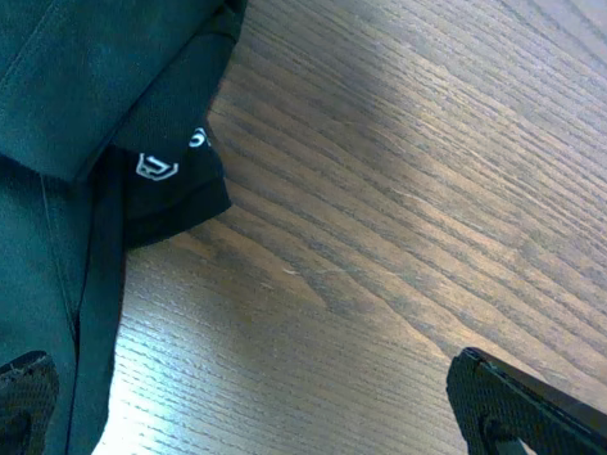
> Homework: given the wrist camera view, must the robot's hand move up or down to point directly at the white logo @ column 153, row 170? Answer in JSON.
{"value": "up"}
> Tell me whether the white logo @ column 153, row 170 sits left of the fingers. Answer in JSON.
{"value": true}
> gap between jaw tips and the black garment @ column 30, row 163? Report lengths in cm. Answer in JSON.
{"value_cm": 11.2}
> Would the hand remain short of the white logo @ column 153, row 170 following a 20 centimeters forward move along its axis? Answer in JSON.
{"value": false}
